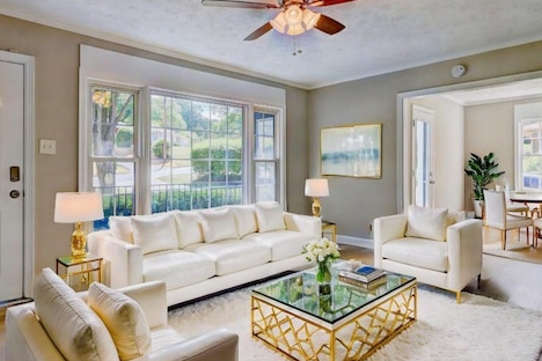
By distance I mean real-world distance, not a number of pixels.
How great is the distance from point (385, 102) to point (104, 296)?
4632 mm

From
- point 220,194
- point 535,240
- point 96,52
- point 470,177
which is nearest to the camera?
point 96,52

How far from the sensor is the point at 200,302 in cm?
311

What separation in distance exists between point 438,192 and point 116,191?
5.82 meters

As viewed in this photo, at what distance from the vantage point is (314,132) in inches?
231

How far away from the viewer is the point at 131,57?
3560mm

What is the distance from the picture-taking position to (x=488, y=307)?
3.20 meters

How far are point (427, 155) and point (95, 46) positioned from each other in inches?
220

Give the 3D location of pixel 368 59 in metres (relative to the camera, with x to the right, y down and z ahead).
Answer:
(1.24, -1.56, 4.51)

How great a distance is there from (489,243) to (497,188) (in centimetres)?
191

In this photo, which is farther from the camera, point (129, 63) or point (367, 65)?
point (367, 65)

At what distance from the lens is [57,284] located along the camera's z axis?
4.68ft

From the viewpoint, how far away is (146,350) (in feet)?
4.33

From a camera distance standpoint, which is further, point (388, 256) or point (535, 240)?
point (535, 240)

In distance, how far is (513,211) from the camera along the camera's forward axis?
6.17 meters

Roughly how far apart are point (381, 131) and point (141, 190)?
3424 millimetres

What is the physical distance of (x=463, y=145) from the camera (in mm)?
7958

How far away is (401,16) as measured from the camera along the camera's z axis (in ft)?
10.5

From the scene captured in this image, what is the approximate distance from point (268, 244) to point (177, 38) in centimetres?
237

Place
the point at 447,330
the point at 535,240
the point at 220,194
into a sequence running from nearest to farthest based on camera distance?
1. the point at 447,330
2. the point at 220,194
3. the point at 535,240

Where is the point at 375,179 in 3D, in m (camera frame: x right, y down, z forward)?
(1.50, -0.02, 5.21)

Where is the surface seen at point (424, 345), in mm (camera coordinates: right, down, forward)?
(1017, 1107, 2501)

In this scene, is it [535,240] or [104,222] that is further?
[535,240]
